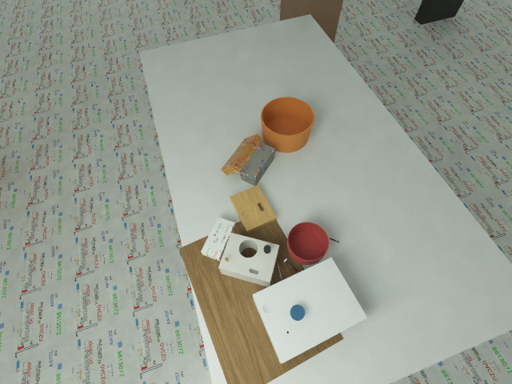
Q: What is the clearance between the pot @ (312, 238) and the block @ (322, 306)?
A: 1 cm.
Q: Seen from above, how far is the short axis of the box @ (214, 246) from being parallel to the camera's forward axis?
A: 69°.
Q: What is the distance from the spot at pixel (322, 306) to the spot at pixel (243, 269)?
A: 20 cm.
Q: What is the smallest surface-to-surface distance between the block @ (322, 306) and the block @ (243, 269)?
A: 1 cm.
